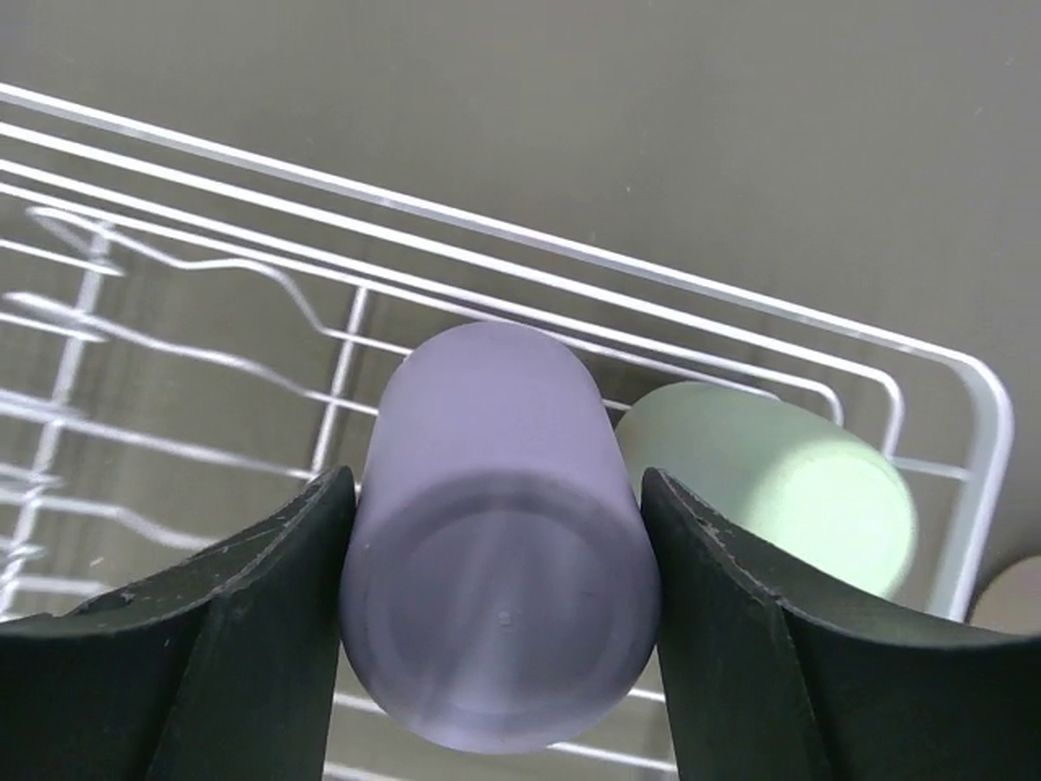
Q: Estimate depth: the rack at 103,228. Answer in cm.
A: I'd say 27.4 cm.
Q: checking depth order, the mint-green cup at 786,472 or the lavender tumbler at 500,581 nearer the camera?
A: The lavender tumbler, I think.
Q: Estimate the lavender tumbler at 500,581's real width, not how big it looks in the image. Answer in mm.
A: Just about 56 mm.
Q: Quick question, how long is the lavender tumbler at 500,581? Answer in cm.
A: That's around 10.3 cm.
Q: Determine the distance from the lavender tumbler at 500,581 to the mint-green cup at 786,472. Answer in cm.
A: Just about 9.7 cm.
